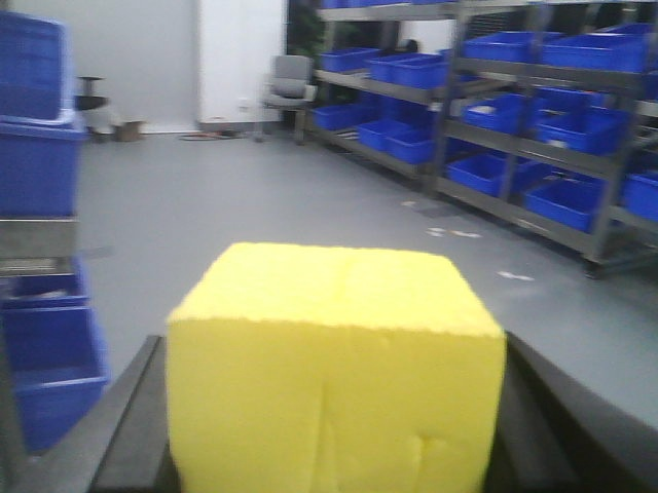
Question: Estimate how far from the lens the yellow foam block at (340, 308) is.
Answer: About 7.9 centimetres.

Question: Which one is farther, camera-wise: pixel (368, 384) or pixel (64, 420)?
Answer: Pixel (64, 420).

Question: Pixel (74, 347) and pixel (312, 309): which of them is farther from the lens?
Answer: Pixel (74, 347).

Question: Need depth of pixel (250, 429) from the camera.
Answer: About 7.9 centimetres.

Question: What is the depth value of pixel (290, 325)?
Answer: About 7.5 centimetres.

